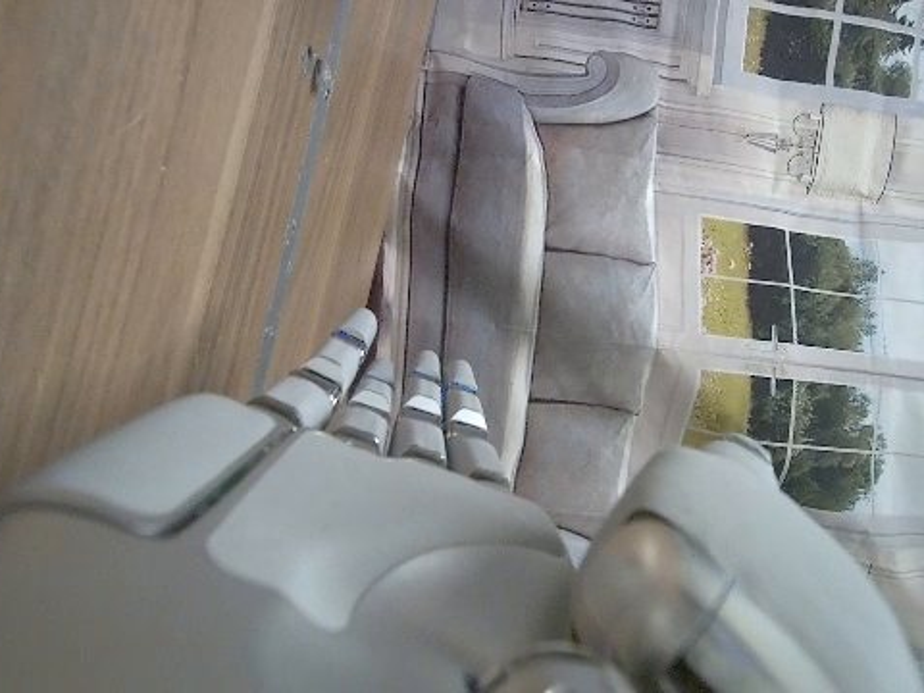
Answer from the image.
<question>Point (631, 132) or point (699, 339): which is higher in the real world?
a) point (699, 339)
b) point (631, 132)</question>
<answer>a)</answer>
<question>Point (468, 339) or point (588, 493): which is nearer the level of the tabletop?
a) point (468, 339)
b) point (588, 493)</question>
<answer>a)</answer>
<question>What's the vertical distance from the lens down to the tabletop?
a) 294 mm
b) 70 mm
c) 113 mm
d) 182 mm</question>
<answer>c)</answer>
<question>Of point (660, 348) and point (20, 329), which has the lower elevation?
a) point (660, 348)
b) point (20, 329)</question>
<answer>b)</answer>
